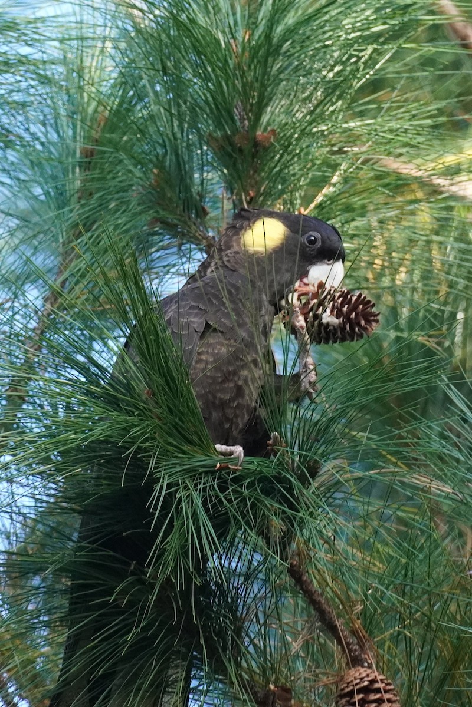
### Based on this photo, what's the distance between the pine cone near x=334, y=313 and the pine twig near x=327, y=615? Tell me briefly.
About 278mm apart.

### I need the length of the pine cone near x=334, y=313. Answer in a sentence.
That's around 81mm.

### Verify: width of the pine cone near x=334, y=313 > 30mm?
Yes.

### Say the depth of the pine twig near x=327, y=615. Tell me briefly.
About 1091mm from the camera.

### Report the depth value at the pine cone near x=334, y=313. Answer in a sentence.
Its depth is about 1160mm.

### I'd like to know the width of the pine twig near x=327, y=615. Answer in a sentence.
That'd be about 14mm.

